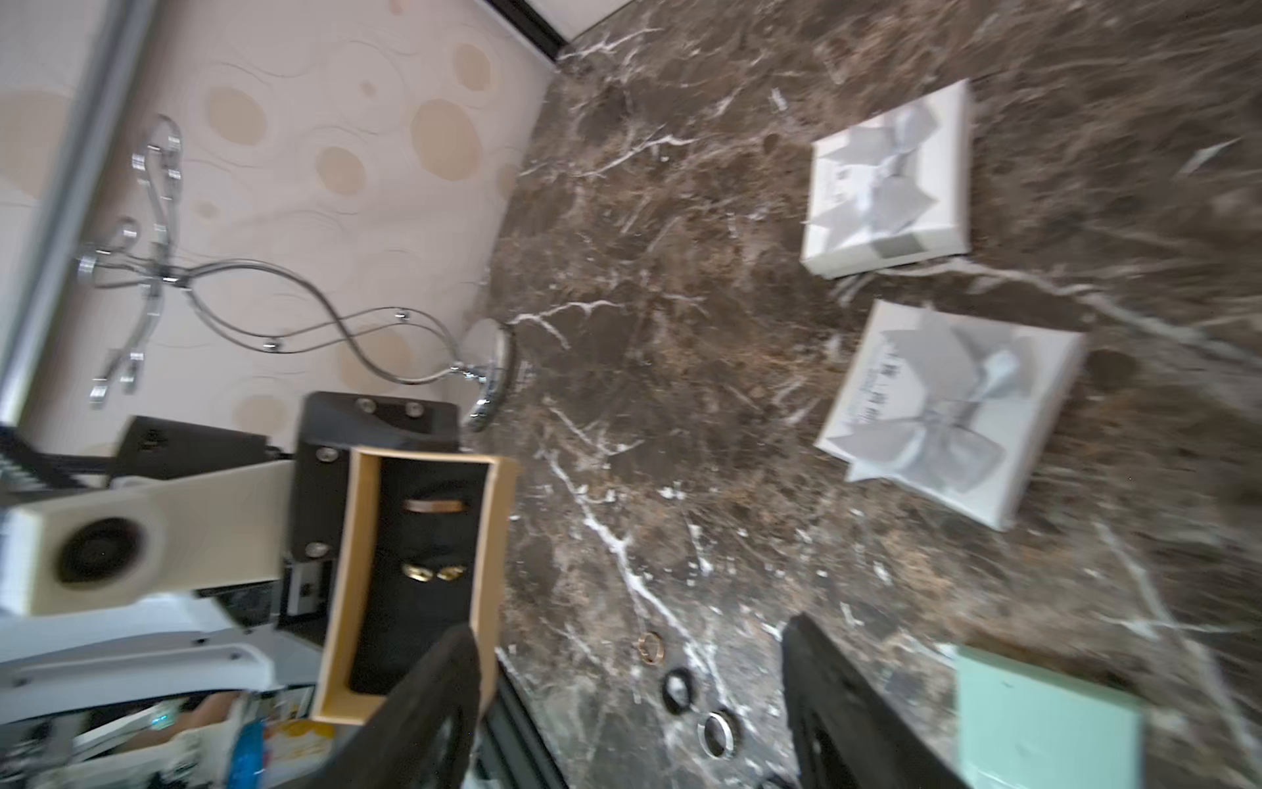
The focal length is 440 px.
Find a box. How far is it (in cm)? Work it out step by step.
Position in the image: (887, 212)
Edge pixels: (874, 117), (902, 263)
Apparent size = sqrt((902 - 874)^2 + (263 - 117)^2) = 149 px
True size ≈ 7.4 cm
Distance from the camera = focal length * true size / apparent size = 440 * 7.4 / 149 = 21.9 cm
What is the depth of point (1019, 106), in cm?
22.4
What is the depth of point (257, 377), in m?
0.603
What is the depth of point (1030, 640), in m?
0.177
